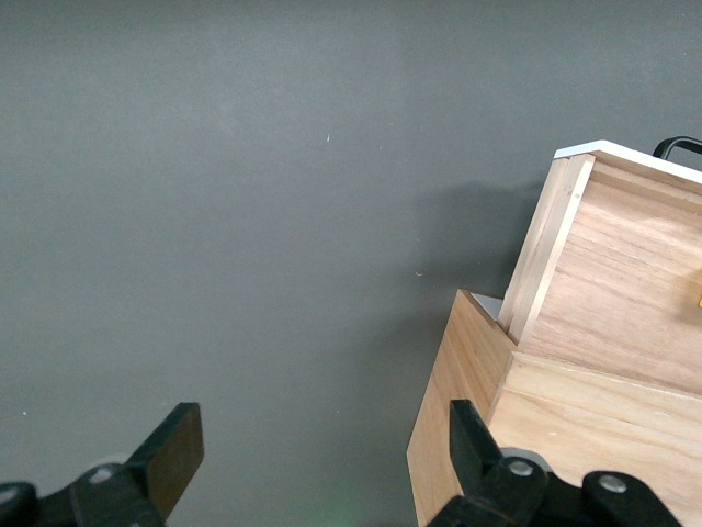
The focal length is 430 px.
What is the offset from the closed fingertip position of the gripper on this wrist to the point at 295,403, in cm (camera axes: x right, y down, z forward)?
(-7.3, 12.9, 43.5)

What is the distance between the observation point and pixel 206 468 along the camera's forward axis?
627mm

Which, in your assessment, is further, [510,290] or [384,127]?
[384,127]

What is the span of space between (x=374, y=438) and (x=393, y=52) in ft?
1.675

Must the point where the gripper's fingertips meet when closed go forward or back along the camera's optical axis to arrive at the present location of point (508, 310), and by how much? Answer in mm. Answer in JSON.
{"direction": "forward", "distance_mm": 260}

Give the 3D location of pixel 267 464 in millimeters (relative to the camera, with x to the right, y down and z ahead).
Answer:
(-129, 290, 624)

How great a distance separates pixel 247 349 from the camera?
58.1 cm

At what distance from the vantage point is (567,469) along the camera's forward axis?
1.234 feet

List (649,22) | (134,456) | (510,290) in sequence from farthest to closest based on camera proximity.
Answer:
1. (649,22)
2. (510,290)
3. (134,456)

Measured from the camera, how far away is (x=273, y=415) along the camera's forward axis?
0.604 metres

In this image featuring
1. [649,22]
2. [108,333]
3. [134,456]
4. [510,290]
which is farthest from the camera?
[108,333]

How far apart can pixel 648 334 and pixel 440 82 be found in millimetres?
356

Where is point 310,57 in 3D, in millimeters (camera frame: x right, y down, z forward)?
(-51, -245, 493)

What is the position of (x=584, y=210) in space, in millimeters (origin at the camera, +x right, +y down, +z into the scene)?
(226, -57, 415)

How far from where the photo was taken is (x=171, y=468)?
0.411 feet

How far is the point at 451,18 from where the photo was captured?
0.482 m

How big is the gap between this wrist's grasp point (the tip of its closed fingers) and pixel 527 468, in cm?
8.1

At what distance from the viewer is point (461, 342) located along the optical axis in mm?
495

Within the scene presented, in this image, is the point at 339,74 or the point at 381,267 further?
the point at 381,267

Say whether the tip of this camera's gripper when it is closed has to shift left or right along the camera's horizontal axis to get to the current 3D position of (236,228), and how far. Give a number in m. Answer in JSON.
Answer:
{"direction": "left", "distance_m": 0.140}

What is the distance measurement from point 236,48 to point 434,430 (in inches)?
19.95

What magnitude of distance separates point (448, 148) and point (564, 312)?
231mm

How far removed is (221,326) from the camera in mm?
573

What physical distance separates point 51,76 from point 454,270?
0.544 m

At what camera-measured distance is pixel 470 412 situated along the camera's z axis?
0.452 feet

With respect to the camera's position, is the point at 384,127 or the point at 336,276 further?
the point at 336,276

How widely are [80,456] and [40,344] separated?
0.593 feet
